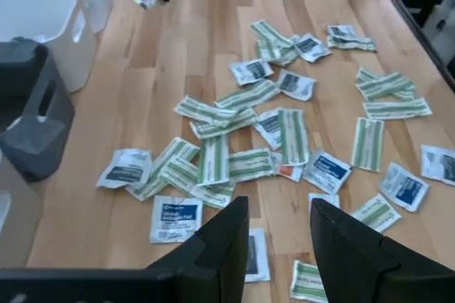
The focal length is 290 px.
If a divider were set up midway between the green-and-white strip packet at x=307, y=289 and the white packet at x=403, y=188, which compartment would the white packet at x=403, y=188 end up in, from the camera's view: right or left? Right
To centre the white packet at x=403, y=188, which direction would be productive to pan, right or left? Right
For a loop over y counting up from 0 in top-left-origin pixel coordinates, which is reached first, the white packet at x=403, y=188 or the green-and-white strip packet at x=307, y=289? The white packet
